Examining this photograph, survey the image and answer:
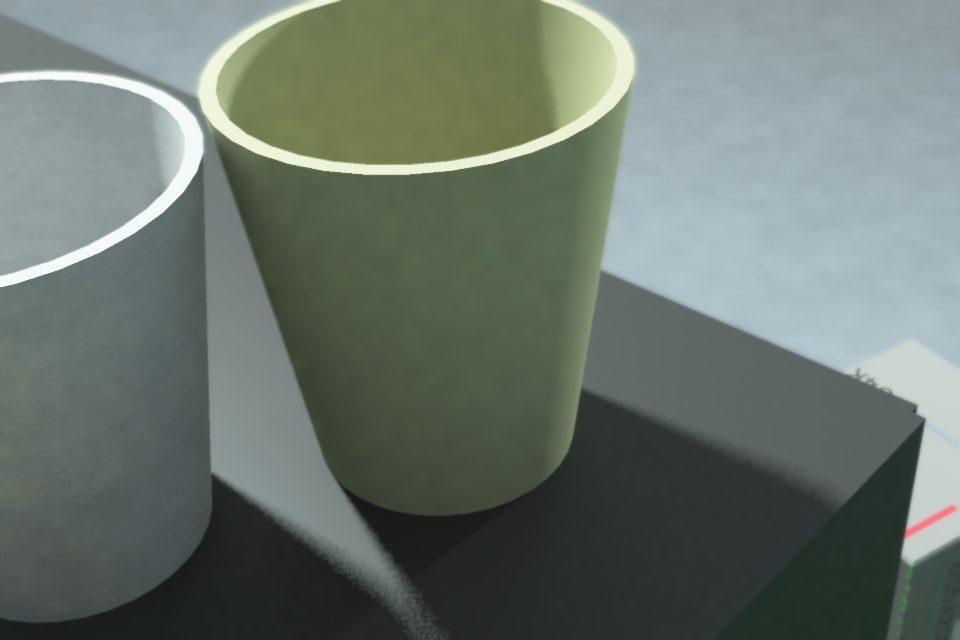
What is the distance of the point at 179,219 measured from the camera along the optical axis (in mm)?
228

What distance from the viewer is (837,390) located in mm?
305

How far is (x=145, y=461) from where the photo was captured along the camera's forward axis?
0.808 ft

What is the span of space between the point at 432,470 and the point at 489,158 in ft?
0.239

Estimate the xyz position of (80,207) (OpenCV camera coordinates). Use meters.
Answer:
(-0.079, -0.022, 0.276)

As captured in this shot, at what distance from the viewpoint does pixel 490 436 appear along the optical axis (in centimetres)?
26.5

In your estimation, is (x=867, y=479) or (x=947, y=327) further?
(x=947, y=327)

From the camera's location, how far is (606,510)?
278mm

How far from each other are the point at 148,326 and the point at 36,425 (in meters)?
0.024

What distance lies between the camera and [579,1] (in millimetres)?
2816

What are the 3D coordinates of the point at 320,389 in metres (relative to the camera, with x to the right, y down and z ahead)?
(-0.031, 0.013, 0.266)

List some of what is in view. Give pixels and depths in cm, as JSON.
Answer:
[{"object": "cup", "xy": [428, 258], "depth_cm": 23.2}]

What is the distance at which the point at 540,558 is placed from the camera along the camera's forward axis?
26.8 cm

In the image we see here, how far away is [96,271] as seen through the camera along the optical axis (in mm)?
214

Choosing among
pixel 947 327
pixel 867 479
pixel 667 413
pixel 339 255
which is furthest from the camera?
pixel 947 327

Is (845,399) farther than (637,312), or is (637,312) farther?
(637,312)

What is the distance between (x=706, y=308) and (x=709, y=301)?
1.8 cm

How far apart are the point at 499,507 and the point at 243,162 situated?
0.297 feet
